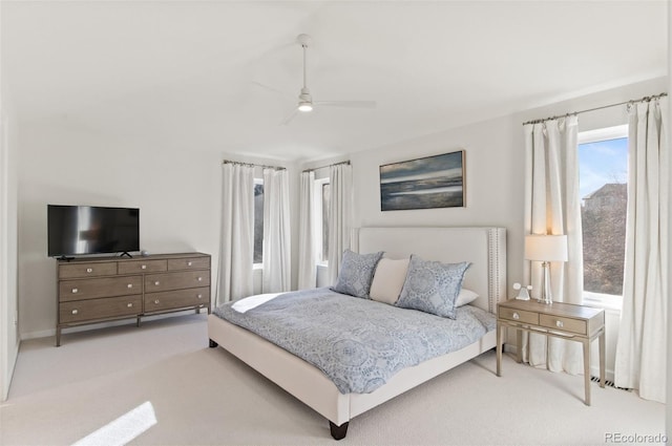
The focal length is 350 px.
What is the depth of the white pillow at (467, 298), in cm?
354.3
